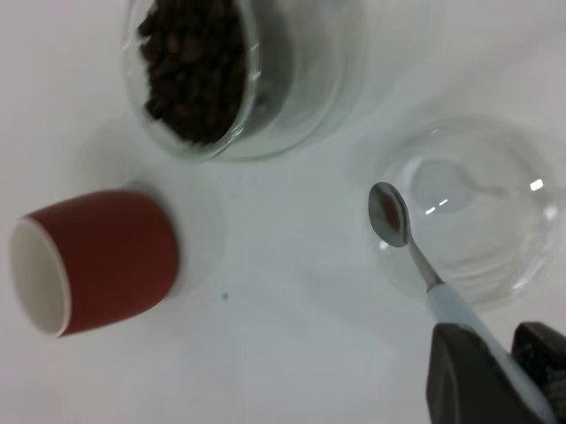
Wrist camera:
[INFO] distance the surface at (x=562, y=119) to the surface at (x=425, y=324): 11.8 cm
[INFO] the surface at (x=425, y=324) z distance from camera: 27.9 cm
[INFO] closest between the surface at (x=227, y=304) and the surface at (x=364, y=411): the surface at (x=364, y=411)
[INFO] farther one between the surface at (x=239, y=389) and the surface at (x=562, y=119): the surface at (x=239, y=389)
[INFO] camera depth of the surface at (x=200, y=350): 40.2 cm
[INFO] range to the surface at (x=13, y=391): 64.4 cm
